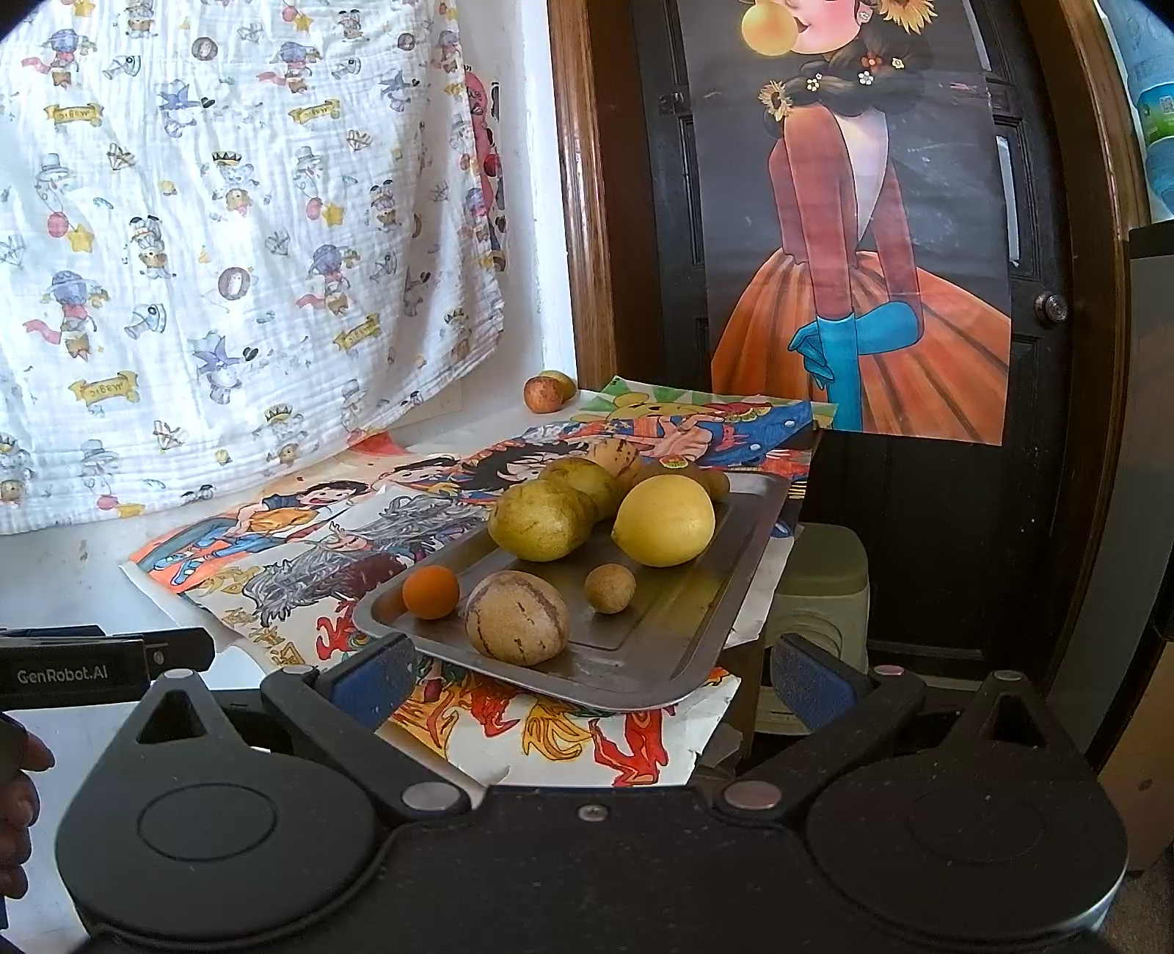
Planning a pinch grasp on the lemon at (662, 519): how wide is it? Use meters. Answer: about 0.058 m
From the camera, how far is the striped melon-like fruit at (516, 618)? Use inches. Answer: about 9.5 in
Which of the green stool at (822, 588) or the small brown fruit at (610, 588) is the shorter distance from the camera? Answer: the small brown fruit
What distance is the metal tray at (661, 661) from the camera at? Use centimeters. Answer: about 24.7 cm
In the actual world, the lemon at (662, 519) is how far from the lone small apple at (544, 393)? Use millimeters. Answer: about 551 mm
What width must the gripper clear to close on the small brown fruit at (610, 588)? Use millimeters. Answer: about 28 mm
